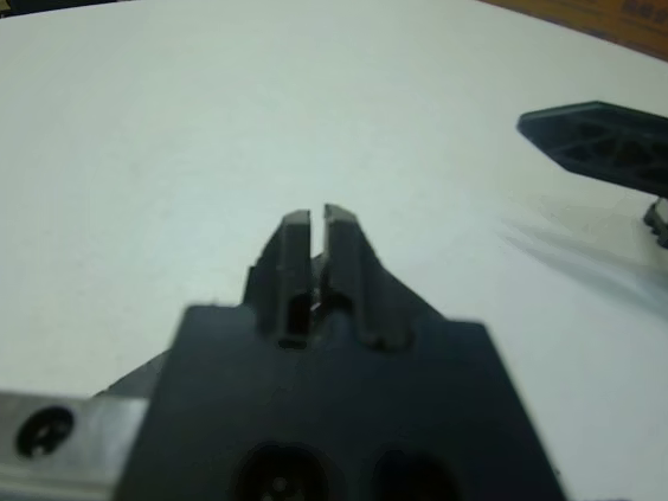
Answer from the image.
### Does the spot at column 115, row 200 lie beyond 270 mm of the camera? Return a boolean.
false

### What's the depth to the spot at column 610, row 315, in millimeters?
Estimated at 157 mm.

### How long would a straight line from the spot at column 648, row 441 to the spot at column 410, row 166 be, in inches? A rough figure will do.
About 6 in, straight-line.

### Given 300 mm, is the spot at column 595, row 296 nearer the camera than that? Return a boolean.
true

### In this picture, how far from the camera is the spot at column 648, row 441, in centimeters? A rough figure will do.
That's 12 cm.

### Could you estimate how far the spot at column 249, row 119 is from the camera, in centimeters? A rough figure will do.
Somewhere near 24 cm.

